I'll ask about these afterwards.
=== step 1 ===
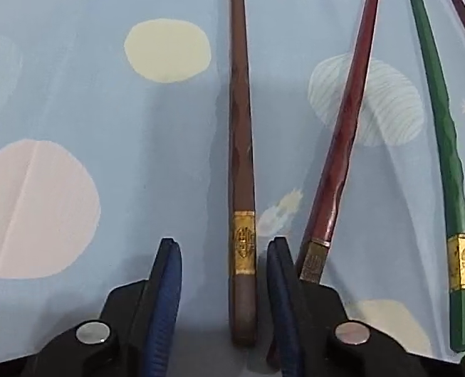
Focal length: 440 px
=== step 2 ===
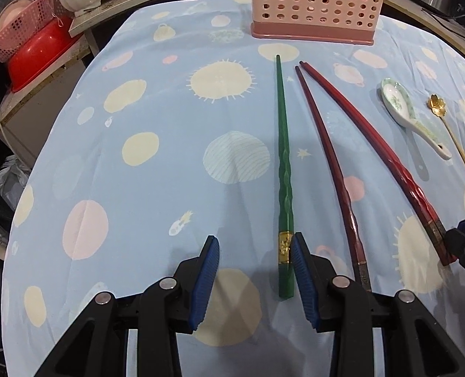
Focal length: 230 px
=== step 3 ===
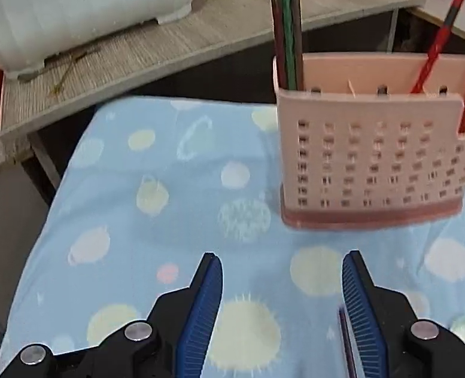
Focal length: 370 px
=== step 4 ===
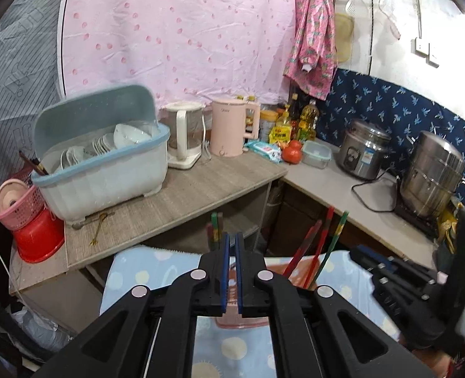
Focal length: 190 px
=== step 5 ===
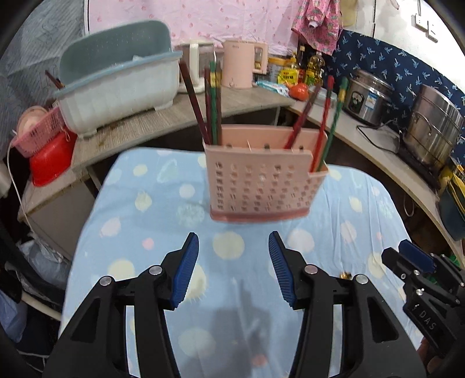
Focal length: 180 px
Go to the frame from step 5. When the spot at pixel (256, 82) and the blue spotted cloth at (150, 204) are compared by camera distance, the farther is the spot at pixel (256, 82).
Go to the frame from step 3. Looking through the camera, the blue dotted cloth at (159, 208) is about 14.5 inches away.
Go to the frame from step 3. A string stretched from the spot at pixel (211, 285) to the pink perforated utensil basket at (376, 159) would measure 8.2 inches.
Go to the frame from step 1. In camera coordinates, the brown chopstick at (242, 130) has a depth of 5.9 inches.
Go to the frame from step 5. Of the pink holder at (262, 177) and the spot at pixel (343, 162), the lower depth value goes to the pink holder at (262, 177).
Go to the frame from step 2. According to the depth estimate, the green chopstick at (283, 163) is 6.2 inches from the camera.
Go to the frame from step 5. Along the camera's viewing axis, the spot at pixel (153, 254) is 9.8 inches out.
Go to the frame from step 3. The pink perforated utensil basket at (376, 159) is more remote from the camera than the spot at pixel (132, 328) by 7.4 inches.
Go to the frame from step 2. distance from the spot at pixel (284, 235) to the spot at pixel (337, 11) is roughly 11.4 inches
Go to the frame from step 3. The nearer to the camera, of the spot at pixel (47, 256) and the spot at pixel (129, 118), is the spot at pixel (47, 256).
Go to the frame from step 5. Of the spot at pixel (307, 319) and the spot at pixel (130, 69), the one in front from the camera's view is the spot at pixel (307, 319).
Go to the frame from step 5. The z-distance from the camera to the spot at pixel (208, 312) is 7.8 inches.
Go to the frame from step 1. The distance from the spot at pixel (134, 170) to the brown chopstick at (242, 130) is 1.5 inches.
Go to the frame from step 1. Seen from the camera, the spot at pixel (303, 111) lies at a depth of 6.3 inches.
